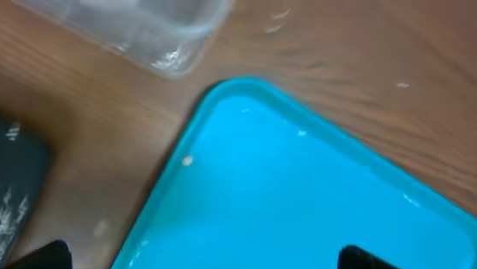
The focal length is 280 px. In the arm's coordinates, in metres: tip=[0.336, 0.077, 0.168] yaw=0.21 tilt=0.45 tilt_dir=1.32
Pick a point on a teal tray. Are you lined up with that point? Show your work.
Teal tray: at (291, 190)
Spot straight below the gripper: (166, 183)
Gap right in the picture ≈ 0.129 m
Gap up in the picture ≈ -0.011 m
Picture right, in the arm's axes = (cos(yaw), sin(yaw)) = (cos(0.21), sin(0.21)) = (0.978, 0.208)
Picture up, in the arm's axes = (-sin(yaw), cos(yaw)) = (-0.208, 0.978)
Move = gap right * picture right + gap up * picture up = 0.129 * (0.978, 0.208) + (-0.011) * (-0.208, 0.978) = (0.128, 0.016) m
Target = tip + move = (0.336, 0.077) + (0.128, 0.016) = (0.464, 0.093) m
Length of the move = sqrt(0.128^2 + 0.016^2) = 0.129 m
Lined up (within 0.02 m)? 0.129 >= 0.02, so no
